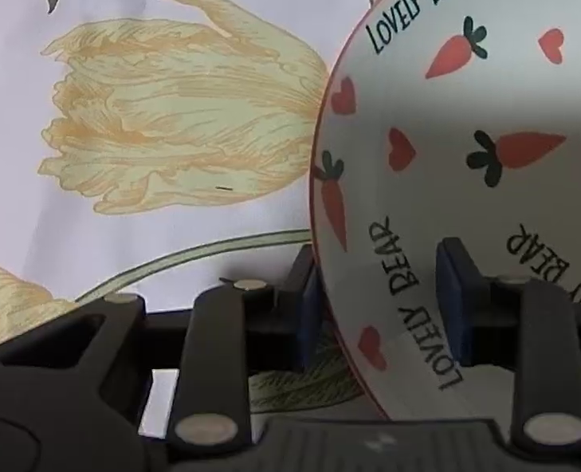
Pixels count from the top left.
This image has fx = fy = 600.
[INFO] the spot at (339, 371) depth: 18 cm.
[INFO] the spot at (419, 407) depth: 14 cm.
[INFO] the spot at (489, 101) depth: 19 cm.
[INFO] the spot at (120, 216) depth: 18 cm.
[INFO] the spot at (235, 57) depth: 19 cm.
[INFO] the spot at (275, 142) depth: 19 cm.
